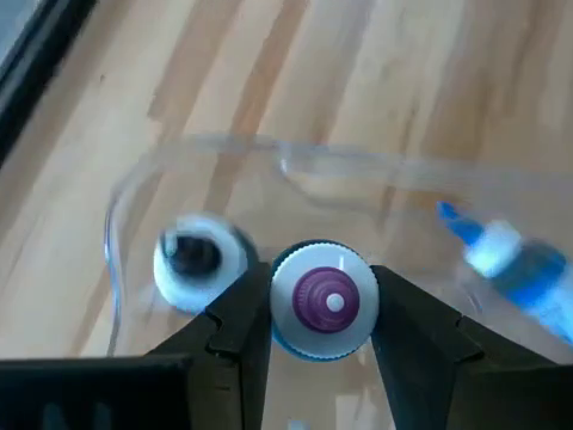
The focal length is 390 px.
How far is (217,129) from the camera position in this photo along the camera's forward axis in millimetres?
241

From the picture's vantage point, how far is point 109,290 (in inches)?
8.42

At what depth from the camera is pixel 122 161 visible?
237mm

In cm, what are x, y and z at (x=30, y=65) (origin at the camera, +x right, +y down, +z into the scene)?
(-16.2, -9.5, 24.5)

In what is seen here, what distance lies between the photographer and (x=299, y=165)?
0.23m

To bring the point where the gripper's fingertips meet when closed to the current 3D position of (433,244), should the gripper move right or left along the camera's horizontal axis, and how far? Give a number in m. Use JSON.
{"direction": "right", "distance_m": 0.071}

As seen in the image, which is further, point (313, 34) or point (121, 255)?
point (313, 34)

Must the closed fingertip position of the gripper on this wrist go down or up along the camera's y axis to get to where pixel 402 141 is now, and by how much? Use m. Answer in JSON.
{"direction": "up", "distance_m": 0.065}

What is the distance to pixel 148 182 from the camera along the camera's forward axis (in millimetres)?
232

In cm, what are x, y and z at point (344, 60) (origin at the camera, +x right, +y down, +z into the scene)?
(3.8, -10.1, 25.2)

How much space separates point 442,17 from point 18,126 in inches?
11.23

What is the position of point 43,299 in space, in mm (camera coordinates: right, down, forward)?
(-134, 46, 213)

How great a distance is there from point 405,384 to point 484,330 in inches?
0.89

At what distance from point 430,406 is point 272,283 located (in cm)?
4.2

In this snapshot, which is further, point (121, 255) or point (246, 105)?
point (246, 105)

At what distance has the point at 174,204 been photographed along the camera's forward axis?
0.23 metres

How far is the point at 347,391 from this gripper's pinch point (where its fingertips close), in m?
0.11

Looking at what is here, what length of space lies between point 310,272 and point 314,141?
0.513 ft

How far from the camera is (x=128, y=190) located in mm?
231

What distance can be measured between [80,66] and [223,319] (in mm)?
255

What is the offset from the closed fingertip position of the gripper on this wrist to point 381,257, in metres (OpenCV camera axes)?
(0.041, 0.003, 0.105)

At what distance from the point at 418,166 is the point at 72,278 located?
209 millimetres

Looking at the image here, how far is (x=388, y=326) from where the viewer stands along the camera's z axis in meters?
0.09

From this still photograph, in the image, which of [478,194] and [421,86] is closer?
[478,194]

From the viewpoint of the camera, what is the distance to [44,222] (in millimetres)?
227
